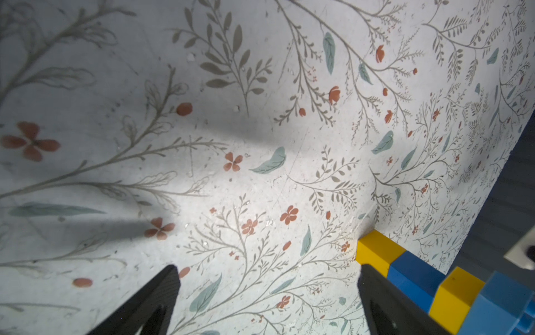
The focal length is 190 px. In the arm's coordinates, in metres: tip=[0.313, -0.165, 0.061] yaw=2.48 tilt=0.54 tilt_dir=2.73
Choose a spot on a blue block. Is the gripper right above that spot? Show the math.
Blue block: at (413, 276)
Going straight down, the gripper lands at: (235, 225)
Gap right in the picture ≈ 0.153 m
Gap up in the picture ≈ -0.073 m
Picture right, in the arm's axes = (cos(yaw), sin(yaw)) = (cos(2.48), sin(2.48)) = (-0.789, 0.614)
Picture up, in the arm's axes = (-sin(yaw), cos(yaw)) = (-0.614, -0.789)
Move = gap right · picture right + gap up · picture up = 0.153 · (-0.789, 0.614) + (-0.073) · (-0.614, -0.789) = (-0.076, 0.152) m
Target = tip + move = (0.313, -0.165) + (-0.076, 0.152) = (0.237, -0.013) m
Distance to move = √((-0.076)² + 0.152²) = 0.170 m
Lined up (within 0.02 m)? 0.170 ≥ 0.02, so no
